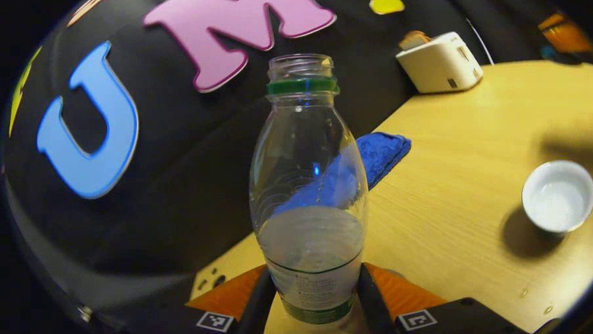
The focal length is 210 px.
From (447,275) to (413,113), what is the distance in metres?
0.466

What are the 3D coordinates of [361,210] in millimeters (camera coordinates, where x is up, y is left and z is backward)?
(-24, -31, -98)

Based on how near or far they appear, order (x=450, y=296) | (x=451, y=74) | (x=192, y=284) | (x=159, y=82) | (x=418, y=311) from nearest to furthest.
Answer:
(x=418, y=311) → (x=450, y=296) → (x=159, y=82) → (x=451, y=74) → (x=192, y=284)

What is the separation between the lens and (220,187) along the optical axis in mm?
438

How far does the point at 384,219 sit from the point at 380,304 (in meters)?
0.212

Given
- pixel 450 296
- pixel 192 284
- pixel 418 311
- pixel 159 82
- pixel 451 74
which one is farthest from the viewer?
pixel 192 284

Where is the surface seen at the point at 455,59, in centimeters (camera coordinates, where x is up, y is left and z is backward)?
(30.0, -36.8, -33.8)

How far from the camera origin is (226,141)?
1.351 ft

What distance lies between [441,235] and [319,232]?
7.32 inches

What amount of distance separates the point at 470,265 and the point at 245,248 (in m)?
0.448

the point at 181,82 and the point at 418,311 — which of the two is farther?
the point at 181,82

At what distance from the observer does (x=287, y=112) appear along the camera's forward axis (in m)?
0.089

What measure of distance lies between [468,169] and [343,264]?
0.845ft

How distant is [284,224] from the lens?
9.2cm

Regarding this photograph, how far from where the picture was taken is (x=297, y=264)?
0.310 ft

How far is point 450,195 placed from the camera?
22.0 cm

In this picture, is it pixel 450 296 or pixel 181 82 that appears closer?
pixel 450 296

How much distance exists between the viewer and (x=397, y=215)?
0.263 metres

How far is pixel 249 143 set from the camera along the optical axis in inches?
16.97

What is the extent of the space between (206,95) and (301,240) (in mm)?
381

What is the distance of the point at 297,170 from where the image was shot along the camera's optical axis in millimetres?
86

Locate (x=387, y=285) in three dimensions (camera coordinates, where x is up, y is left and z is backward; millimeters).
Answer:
(-78, -51, -97)

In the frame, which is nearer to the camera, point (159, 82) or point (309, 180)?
point (309, 180)
